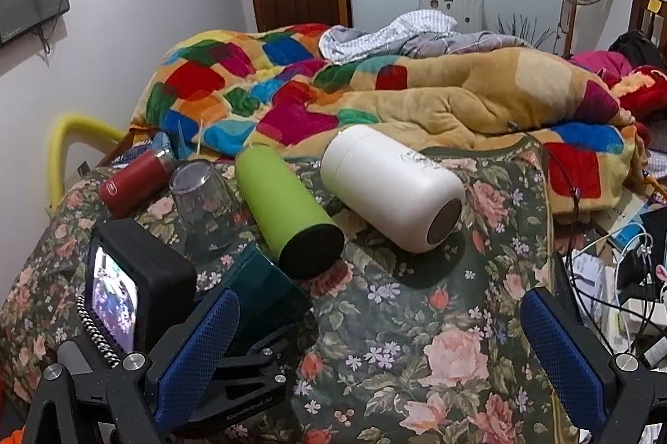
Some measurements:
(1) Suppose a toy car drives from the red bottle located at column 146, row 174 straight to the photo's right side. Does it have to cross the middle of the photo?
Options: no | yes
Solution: yes
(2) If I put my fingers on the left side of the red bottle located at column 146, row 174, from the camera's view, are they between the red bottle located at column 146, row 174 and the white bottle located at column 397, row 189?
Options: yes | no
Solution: no
